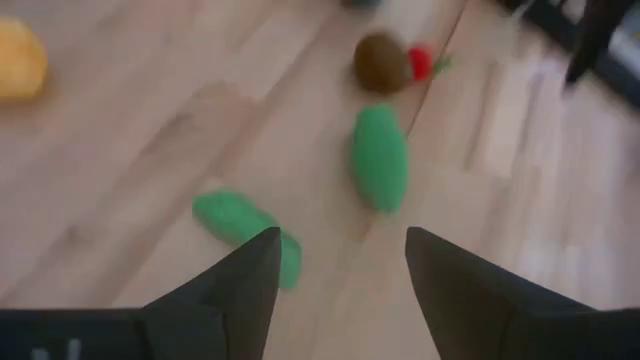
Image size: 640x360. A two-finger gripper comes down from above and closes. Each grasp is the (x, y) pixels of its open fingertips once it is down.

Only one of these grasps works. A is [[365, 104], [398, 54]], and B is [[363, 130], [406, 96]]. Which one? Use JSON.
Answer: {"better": "A", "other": "slips"}

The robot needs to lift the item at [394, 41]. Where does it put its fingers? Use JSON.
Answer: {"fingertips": [[351, 41], [402, 104]]}

